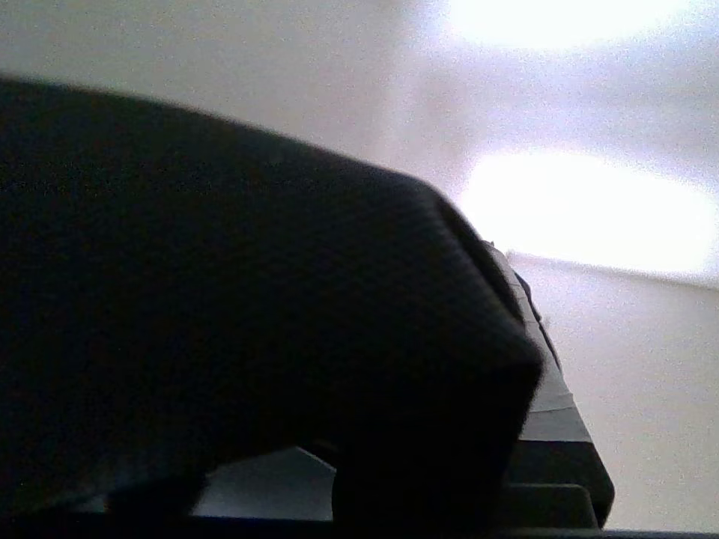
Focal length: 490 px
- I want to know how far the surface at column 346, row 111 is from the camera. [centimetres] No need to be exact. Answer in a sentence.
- In camera coordinates, the surface at column 346, row 111 has a depth of 42 centimetres.
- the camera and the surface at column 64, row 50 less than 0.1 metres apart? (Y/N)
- N.
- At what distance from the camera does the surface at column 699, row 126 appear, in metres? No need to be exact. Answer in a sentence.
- The camera sees the surface at column 699, row 126 at a depth of 0.37 metres.
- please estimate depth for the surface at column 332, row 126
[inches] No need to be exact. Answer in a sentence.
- The surface at column 332, row 126 appears at a camera distance of 16 inches.
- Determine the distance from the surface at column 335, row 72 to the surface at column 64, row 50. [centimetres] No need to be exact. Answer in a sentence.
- The surface at column 335, row 72 and the surface at column 64, row 50 are 21 centimetres apart.
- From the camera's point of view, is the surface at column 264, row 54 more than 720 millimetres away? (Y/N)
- N.
